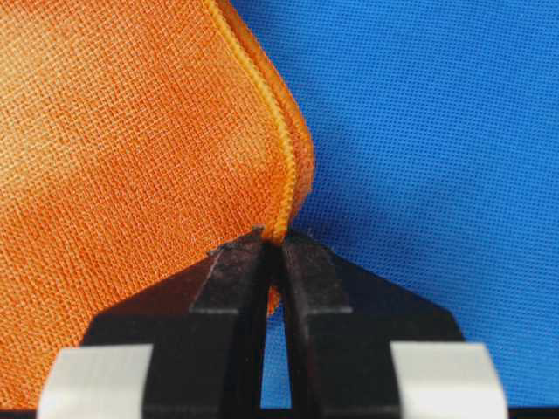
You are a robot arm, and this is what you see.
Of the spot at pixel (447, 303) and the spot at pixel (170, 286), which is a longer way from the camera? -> the spot at pixel (447, 303)
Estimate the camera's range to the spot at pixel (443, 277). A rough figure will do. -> 17 cm
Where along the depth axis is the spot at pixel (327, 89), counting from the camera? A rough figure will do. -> 18 cm
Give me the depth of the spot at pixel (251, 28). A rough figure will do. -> 18 cm
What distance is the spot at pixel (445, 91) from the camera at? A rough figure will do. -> 18 cm
